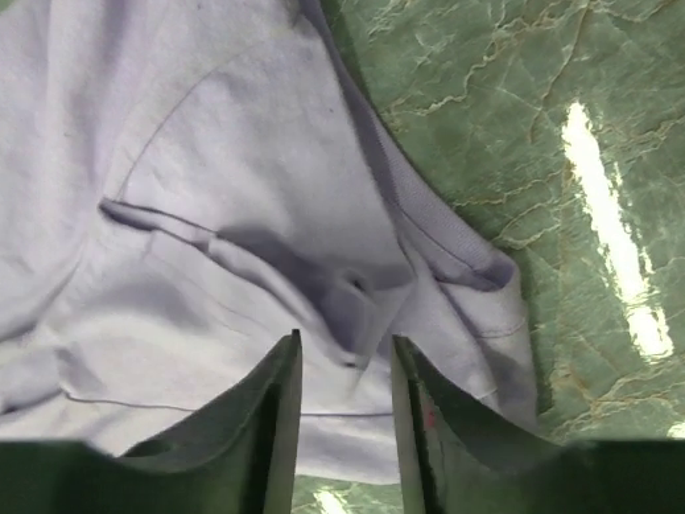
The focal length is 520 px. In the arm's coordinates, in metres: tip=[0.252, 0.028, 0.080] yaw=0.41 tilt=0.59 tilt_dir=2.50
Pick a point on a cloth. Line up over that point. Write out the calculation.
Cloth: pixel (172, 185)
Where the gripper would land: (397, 272)
Gap right in the image ≈ -0.102 m
Gap up in the image ≈ 0.029 m
Image right, in the arm's axes = (cos(yaw), sin(yaw)) = (cos(0.41), sin(0.41)) = (0.917, 0.399)
Image up, in the arm's axes = (-sin(yaw), cos(yaw)) = (-0.399, 0.917)
Move = gap right · image right + gap up · image up = -0.102 · (0.917, 0.399) + 0.029 · (-0.399, 0.917) = (-0.105, -0.014) m
Goal = tip + move = (0.252, 0.028) + (-0.105, -0.014) = (0.147, 0.014) m
Length of the move = √((-0.105)² + (-0.014)²) = 0.106 m
Lined up before moving (within 0.02 m)? 0.106 ≥ 0.02, so no
